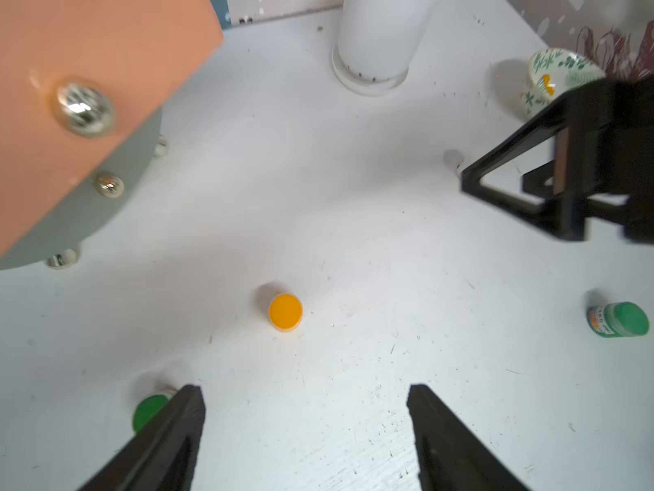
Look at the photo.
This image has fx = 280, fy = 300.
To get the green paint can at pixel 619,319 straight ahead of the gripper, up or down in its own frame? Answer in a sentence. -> To aim directly at the green paint can at pixel 619,319, the end effector must shift, in its own frame, down.
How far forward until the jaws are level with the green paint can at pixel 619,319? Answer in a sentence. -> The forward offset of the green paint can at pixel 619,319 from the gripper's fingertips along the gripper's axis is 162 millimetres.
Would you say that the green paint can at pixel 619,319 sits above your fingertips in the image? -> Yes.
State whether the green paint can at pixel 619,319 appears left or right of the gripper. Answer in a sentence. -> Compared with the jaws, the green paint can at pixel 619,319 is off to the right.
